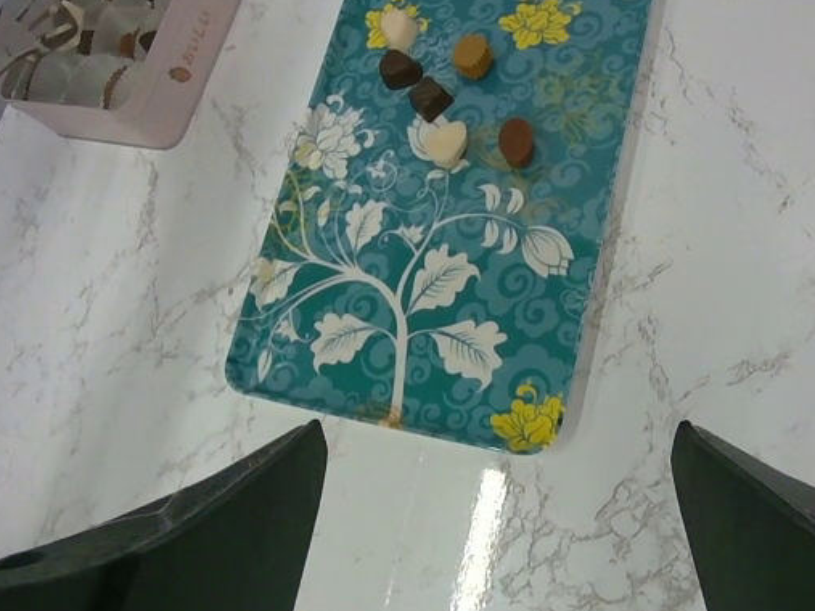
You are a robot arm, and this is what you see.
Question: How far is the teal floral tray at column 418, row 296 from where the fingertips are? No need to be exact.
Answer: 313mm

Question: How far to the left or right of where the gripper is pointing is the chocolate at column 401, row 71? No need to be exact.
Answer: 76mm to the left

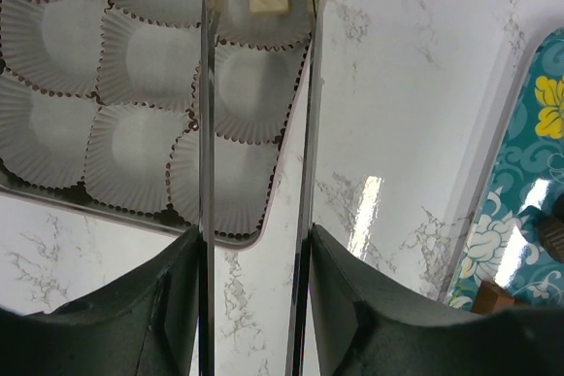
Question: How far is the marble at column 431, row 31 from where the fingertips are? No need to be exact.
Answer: 194mm

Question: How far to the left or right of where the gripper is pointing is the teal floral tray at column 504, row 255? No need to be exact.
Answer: 188mm to the right

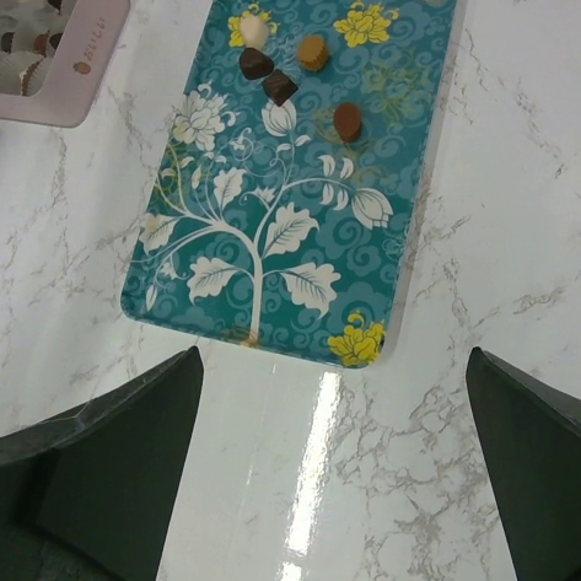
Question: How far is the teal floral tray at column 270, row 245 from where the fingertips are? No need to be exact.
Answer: 303mm

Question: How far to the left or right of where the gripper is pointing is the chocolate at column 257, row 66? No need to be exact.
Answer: 76mm to the left

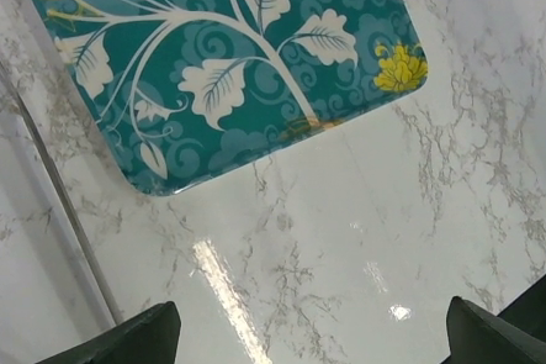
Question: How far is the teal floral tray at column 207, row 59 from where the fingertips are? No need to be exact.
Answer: 240mm

